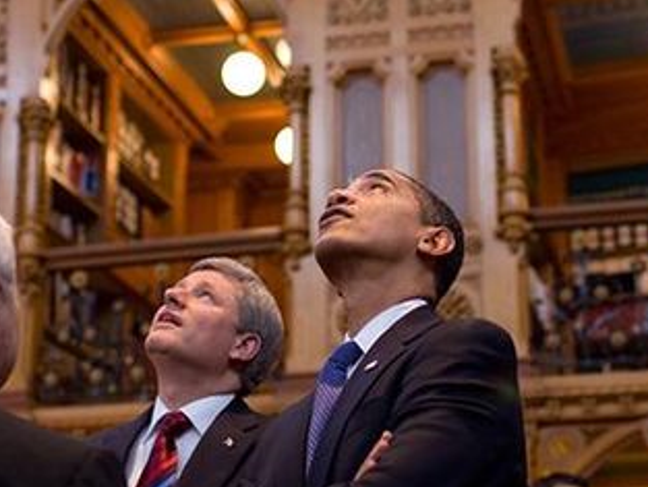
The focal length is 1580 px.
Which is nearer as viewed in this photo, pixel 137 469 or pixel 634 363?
pixel 137 469

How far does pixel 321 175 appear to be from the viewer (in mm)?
7464

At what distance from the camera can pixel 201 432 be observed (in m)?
2.73

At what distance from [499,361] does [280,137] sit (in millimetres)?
6201

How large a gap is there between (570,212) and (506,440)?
5.00 metres

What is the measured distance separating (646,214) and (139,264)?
96.9 inches

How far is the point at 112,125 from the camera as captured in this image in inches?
355

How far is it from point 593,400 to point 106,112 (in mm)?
3551

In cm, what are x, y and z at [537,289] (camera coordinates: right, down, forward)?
(99, 21, 729)

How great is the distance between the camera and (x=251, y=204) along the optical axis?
35.9ft

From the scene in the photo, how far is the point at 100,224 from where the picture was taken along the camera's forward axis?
8772mm

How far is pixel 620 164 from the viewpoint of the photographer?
10.0 m

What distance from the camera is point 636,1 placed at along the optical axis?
934 centimetres

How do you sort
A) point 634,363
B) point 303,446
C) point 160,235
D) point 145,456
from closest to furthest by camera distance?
point 303,446, point 145,456, point 634,363, point 160,235

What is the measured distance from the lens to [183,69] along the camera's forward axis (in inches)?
390

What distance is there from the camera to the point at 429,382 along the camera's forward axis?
2140 mm

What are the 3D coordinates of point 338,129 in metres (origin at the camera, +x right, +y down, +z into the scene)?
(0.07, -0.54, 7.53)

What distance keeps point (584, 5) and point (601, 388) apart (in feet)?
10.9

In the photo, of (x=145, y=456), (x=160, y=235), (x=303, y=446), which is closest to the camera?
(x=303, y=446)

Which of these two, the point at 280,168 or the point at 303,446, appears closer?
the point at 303,446

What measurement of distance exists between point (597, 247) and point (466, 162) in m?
0.89

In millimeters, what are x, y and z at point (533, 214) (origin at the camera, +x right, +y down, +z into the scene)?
(946, -131, 7098)
